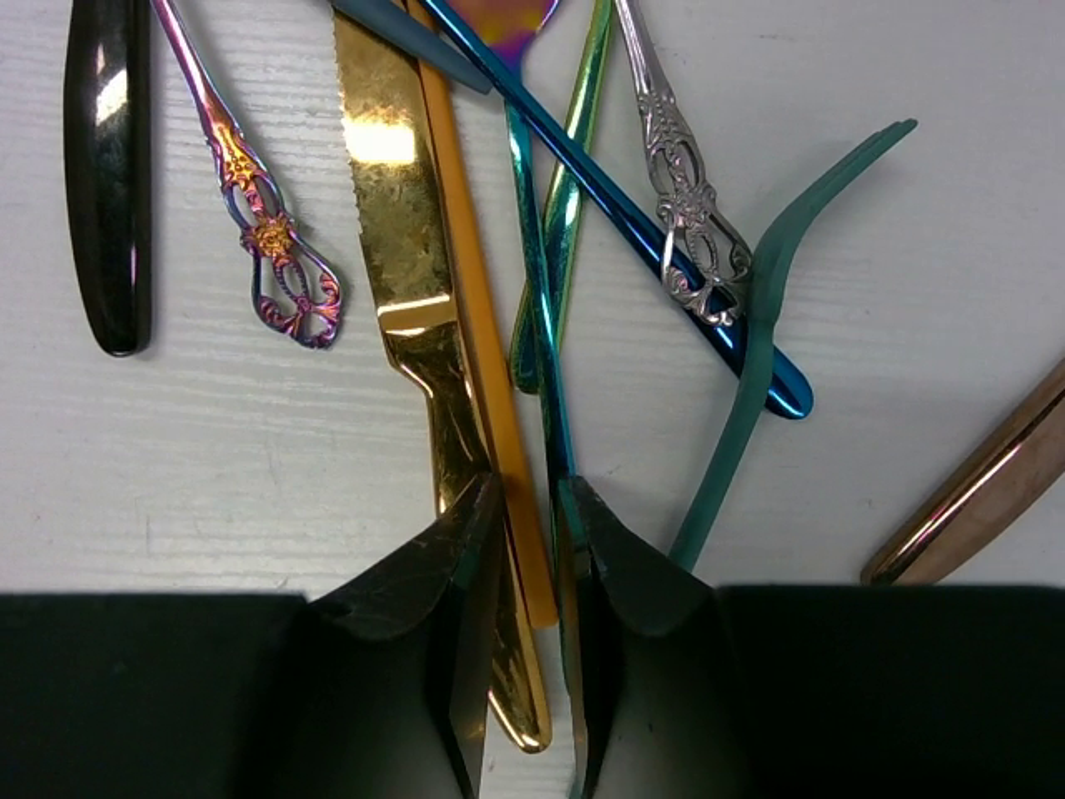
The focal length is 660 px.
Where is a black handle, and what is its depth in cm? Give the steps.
Location: (107, 165)
Opposite edges: (65, 179), (150, 178)
Apparent size = √((150 − 65)² + (179 − 178)²) = 85 px
True size ≈ 1.8 cm
Depth = focal length × true size / apparent size = 660 × 1.8 / 85 = 14.0 cm
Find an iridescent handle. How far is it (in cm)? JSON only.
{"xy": [252, 217], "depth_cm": 14.7}
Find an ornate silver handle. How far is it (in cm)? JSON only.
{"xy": [683, 217], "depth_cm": 14.2}
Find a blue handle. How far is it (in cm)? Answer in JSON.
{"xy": [626, 217], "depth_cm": 14.2}
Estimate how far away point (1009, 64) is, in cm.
14.1
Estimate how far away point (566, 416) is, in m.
0.15
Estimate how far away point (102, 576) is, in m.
0.16
